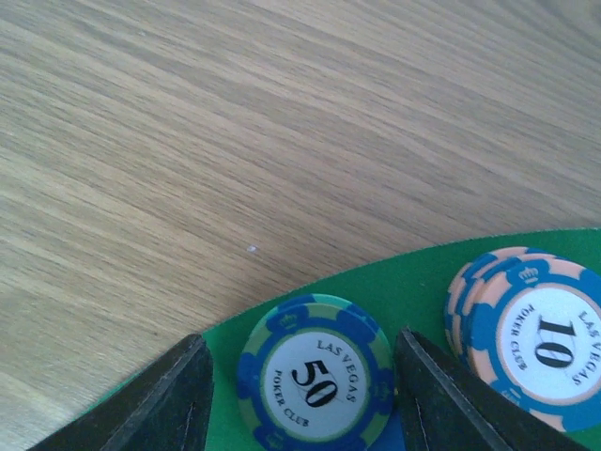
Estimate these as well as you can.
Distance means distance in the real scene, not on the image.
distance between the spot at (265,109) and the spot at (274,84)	9 mm
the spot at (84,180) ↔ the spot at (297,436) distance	95 mm
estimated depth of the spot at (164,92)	116 mm
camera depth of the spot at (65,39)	118 mm
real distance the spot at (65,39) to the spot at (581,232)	171 mm
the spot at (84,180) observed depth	112 mm
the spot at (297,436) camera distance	86 mm
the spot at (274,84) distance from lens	116 mm
